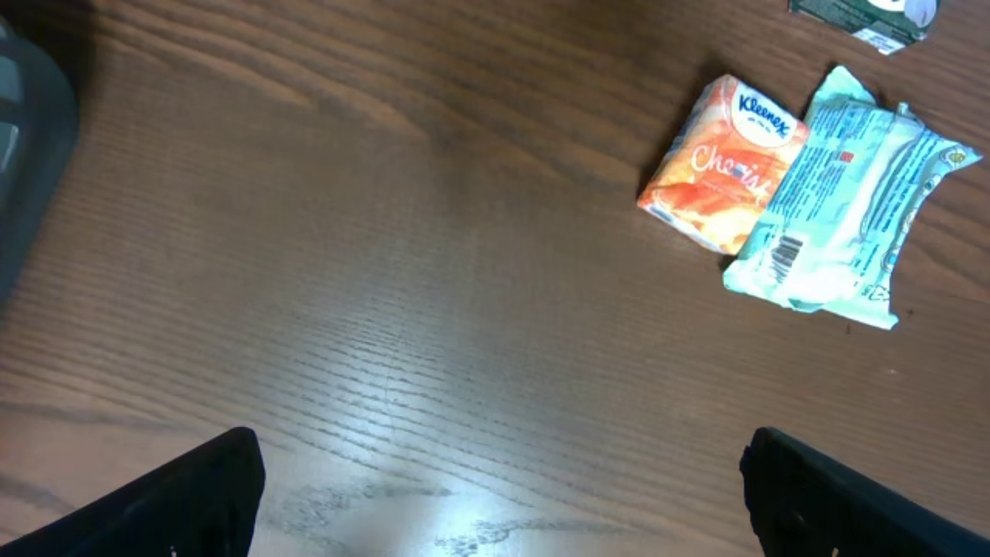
Judging by eye, the green box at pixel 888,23 is 9.8 in from the camera.
Judging by eye, the orange Kleenex pack is 9.4 in from the camera.
Judging by eye, the green packet at pixel 812,265 is 9.8 in from the camera.
For a straight-on approach to the green box, shift the end effector 7.7 in right and 3.1 in up.
Pointing the TCP at the orange Kleenex pack means moving it in the image up.
The left-right offset of the orange Kleenex pack with respect to the end effector is 4.6 in right.
